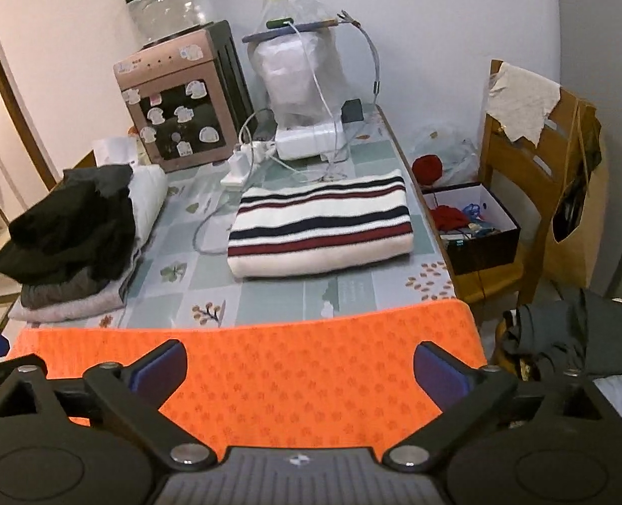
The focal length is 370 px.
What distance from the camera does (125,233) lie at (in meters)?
0.607

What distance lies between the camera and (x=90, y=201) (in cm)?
58.0

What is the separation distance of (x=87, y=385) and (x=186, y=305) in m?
0.507

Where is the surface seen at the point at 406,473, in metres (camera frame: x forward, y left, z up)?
(0.053, -0.016, -0.036)

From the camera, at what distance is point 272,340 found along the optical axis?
472mm

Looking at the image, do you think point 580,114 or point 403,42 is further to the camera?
point 403,42

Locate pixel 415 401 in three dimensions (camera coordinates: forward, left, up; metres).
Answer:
(0.367, -0.113, -0.158)

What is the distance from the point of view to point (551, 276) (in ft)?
2.564

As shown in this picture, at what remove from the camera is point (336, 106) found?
79.4 centimetres

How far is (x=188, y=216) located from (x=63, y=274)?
301 mm

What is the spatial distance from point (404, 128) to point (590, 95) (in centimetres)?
63.0

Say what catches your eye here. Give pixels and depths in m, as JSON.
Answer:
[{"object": "wooden chair", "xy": [536, 159], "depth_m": 0.849}]

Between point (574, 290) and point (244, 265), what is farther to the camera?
point (574, 290)

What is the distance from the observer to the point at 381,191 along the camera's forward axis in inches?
22.74

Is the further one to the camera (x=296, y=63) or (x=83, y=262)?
(x=296, y=63)

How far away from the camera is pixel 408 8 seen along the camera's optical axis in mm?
883

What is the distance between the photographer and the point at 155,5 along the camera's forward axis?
0.727 meters

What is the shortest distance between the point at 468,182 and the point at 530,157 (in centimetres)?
22.6
